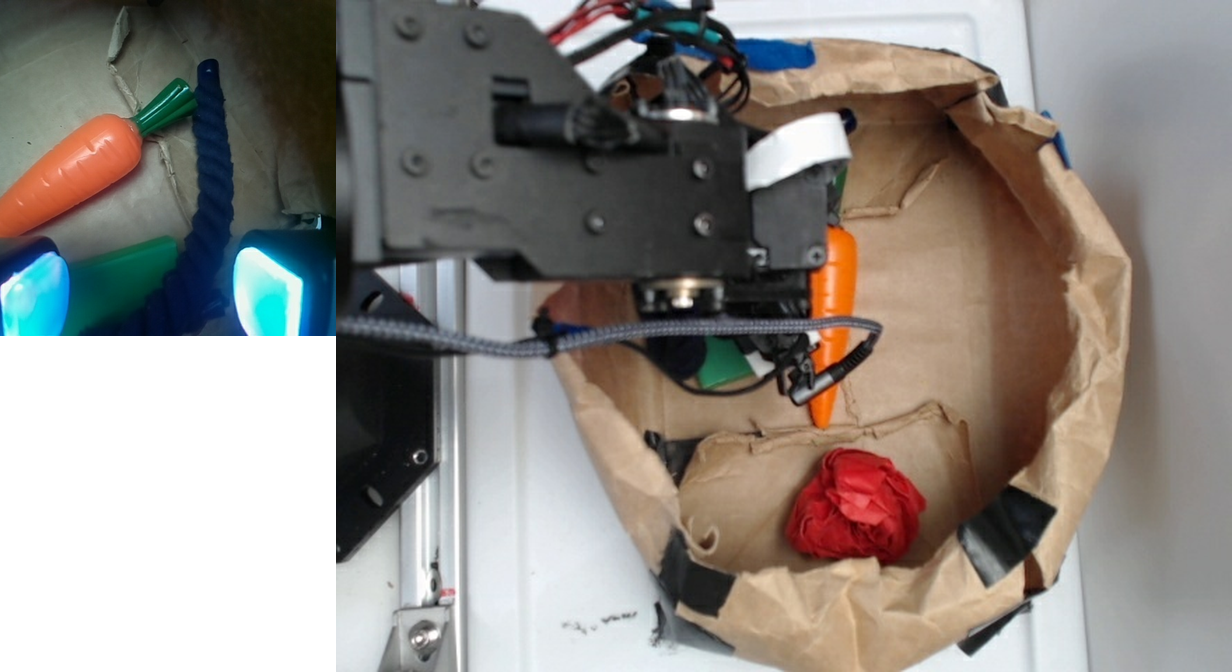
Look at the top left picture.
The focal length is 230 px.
**Question:** The orange carrot located at 71,175 is how far from the camera? (Unit: millimetres)
**Answer:** 95 mm.

**Question:** In terms of distance from the camera, by what margin does pixel 266,108 exceed pixel 164,276? (Unit: millimetres)
**Answer:** 38 mm.

**Question:** how far the orange carrot located at 71,175 from pixel 145,181
(Unit: millimetres)
**Answer:** 41 mm.

**Question:** How far would I have to move to get from pixel 266,108 to the flat green wedge located at 120,276 in a straight line? (Unit: millimetres)
**Answer:** 119 mm.

**Question:** How far does pixel 164,276 sit from pixel 0,233? (Unit: millimetres)
**Answer:** 74 mm.

**Question:** How much distance separates the camera from pixel 213,238? (Unit: millimetres)
**Answer:** 106 mm.

**Question:** From the camera's point of view, is the flat green wedge located at 120,276 more than 55 mm away?
**Answer:** Yes.

**Question:** Checking: how far is pixel 0,233 from my camera right now? (Unit: millimetres)
**Answer:** 91 mm.

